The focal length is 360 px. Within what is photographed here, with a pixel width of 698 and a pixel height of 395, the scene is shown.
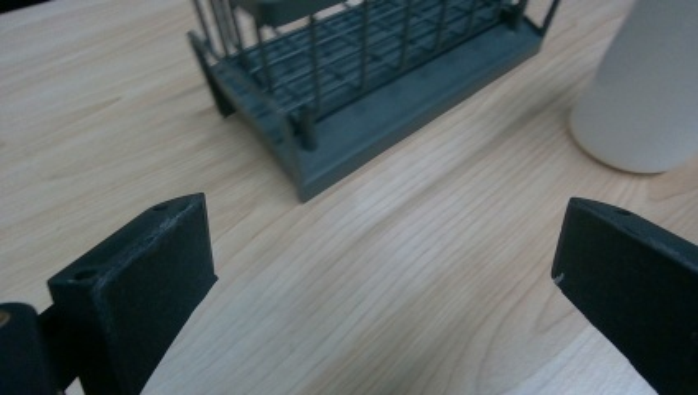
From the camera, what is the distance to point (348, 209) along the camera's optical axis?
0.191 metres

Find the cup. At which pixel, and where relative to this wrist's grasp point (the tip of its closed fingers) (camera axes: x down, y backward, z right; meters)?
[651, 89], offset (-0.059, -0.054, 0.133)

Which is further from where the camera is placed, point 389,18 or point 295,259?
point 389,18

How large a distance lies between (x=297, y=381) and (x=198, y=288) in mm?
81

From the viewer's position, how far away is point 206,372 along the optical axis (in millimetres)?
144

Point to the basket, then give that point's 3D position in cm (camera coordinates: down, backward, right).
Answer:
[371, 89], at (-6.6, -21.8, 1.3)

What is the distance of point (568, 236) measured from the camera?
84 mm

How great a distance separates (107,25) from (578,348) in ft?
1.354

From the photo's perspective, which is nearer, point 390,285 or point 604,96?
point 390,285

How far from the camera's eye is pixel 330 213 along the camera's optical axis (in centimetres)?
19.0

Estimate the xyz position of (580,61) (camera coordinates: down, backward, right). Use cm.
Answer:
(-10.5, -27.3, 17.8)

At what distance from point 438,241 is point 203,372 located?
12.0 cm

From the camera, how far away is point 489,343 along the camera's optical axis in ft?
0.489

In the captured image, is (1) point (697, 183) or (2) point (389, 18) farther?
(2) point (389, 18)

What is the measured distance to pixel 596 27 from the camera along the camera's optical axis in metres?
0.303

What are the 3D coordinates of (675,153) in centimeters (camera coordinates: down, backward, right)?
(-2.3, -18.5, 17.0)

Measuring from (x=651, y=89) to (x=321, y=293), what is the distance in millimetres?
182

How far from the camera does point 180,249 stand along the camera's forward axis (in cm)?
7.4

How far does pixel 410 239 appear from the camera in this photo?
18.0cm
